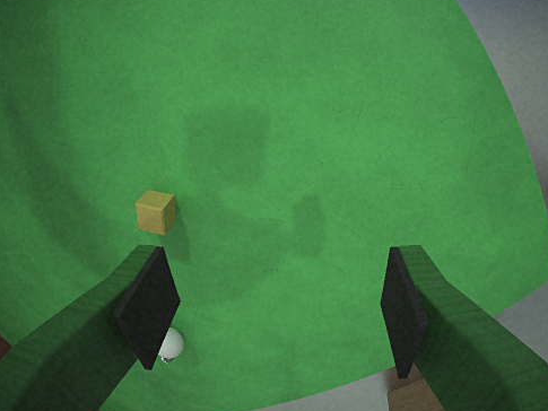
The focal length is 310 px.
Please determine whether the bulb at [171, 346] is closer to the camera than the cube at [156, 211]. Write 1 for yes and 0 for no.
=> 0
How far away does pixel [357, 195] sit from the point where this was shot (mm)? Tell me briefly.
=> The distance from the camera to pixel [357, 195] is 181 mm.
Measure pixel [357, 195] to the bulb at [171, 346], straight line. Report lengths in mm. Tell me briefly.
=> Taking depth into account, pixel [357, 195] and the bulb at [171, 346] are 209 mm apart.
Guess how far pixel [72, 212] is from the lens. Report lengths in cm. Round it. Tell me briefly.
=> The range from the camera to pixel [72, 212] is 22 cm.
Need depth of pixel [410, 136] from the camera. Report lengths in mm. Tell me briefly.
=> The camera sees pixel [410, 136] at a depth of 158 mm.
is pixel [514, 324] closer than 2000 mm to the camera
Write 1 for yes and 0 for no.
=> 1
